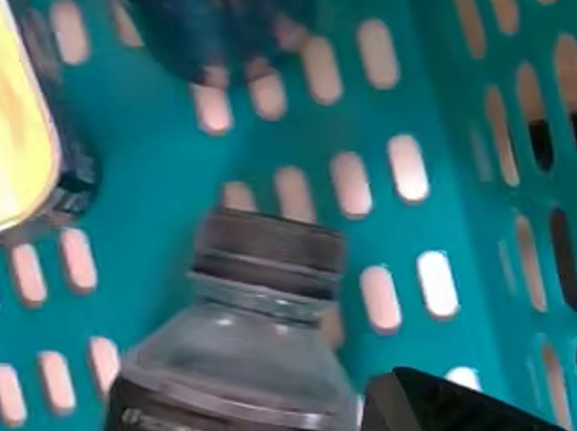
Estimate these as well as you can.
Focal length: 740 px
(1) How far away does the basket sit from the point where this was shot? In inches, please.
Solution: 6.7 inches
(2) Can you estimate how wide the black cap actually is? In inches, please.
Solution: 0.7 inches
(3) What's the span of the black cap along its longest direction? In inches, please.
Solution: 1.5 inches
(4) Find the depth of the black cap. In inches, please.
Solution: 7.3 inches
